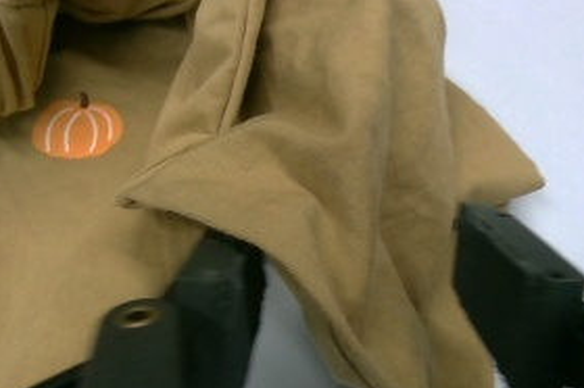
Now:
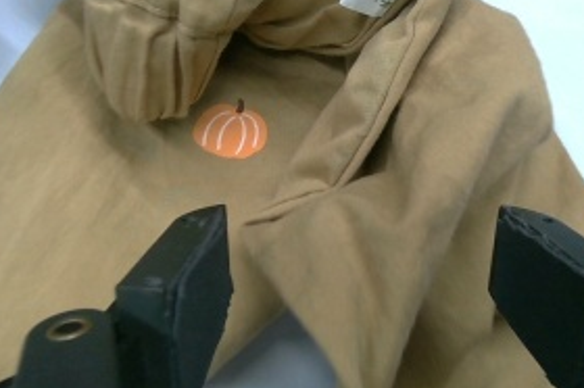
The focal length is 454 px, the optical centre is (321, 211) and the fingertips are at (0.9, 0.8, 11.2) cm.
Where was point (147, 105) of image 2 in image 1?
out of view
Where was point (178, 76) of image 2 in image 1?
[10, 58]
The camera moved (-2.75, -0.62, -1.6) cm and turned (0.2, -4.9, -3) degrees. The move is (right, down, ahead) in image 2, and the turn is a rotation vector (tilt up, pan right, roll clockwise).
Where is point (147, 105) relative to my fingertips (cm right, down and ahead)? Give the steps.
Same point in image 1: out of view, so can't triangulate
Depth: about 16.0 cm
Right of the camera = (x - centre x) * depth / focal length = (147 - 321) * 16.0 / 454 = -6.1 cm
Down from the camera = (y - centre y) * depth / focal length = (105 - 211) * 16.0 / 454 = -3.7 cm
Offset = (right, down, depth) - fingertips = (-6.1, -3.7, 16.0) - (0.9, 0.8, 11.2) = (-7.0, -4.5, 4.8) cm
Would the fingertips close on that exact spot? no
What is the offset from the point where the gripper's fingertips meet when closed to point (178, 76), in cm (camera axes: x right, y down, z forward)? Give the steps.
Same point in image 1: (10, 58)
Lens distortion: small
With the camera's turn undone = (10, 58) rotated by (-0.2, 4.9, 3) degrees = (72, 53)
Disparity in x = 72 - 178 = -106 px
Pixels from centre = 72 - 321 = -249 px
Depth = (focal length * move right - pixels from centre * move ahead) / disparity = (454 * (-2.75) - (-249) * (-1.6)) / (-106) = (-1248.5 - 398.4) / (-106) = -1646.9 / (-106) = 15.5 cm
Right of the camera = (x - centre x) * depth / focal length = (178 - 321) * 15.5 / 454 = -4.9 cm
Down from the camera = (y - centre y) * depth / focal length = (76 - 211) * 15.5 / 454 = -4.6 cm
Offset = (right, down, depth) - fingertips = (-4.9, -4.6, 15.5) - (0.9, 0.8, 11.2) = (-5.8, -5.4, 4.3) cm
Would the fingertips close on that exact spot? no
